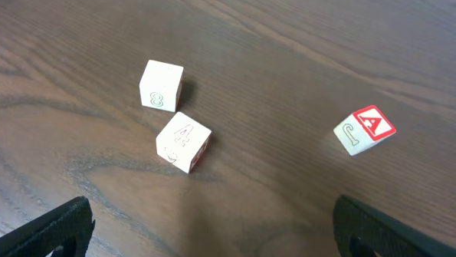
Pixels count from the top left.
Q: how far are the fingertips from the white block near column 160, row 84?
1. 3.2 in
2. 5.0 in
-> 2. 5.0 in
